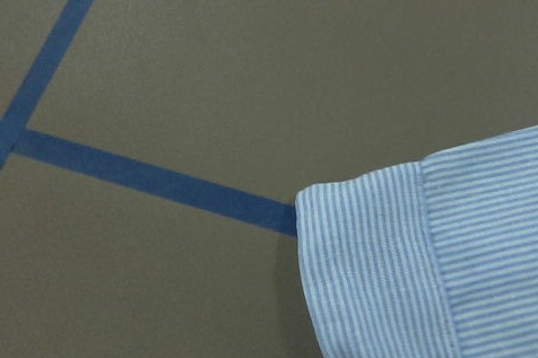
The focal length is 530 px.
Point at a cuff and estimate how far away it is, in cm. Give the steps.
Pixel: (366, 289)
Opposite edges: (306, 305), (439, 277)
Size in the image = sqrt((439 - 306)**2 + (305 - 277)**2) = 136 px
Physical size ~ 4.2 cm
Distance from the camera = focal length * physical size / size in the image = 530 * 4.2 / 136 = 16.4 cm
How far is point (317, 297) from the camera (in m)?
0.16
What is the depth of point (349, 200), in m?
0.17
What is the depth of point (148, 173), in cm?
18.6
